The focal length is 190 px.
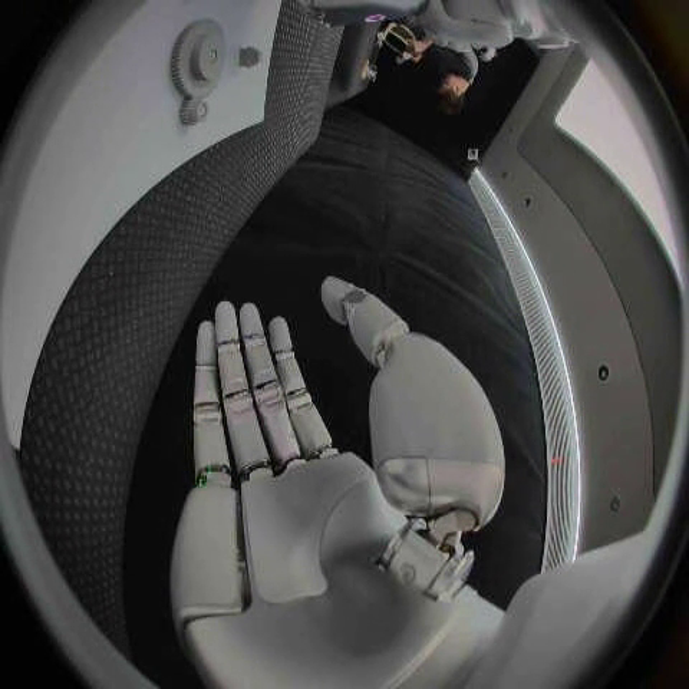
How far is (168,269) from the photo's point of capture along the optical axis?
0.513 ft

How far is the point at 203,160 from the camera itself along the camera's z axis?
5.72 inches

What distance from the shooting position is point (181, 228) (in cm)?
15.7

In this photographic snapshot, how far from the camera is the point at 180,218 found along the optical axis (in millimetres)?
150

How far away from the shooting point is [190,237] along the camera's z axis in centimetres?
17.5

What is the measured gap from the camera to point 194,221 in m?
0.173

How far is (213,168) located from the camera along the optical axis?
16.6 centimetres
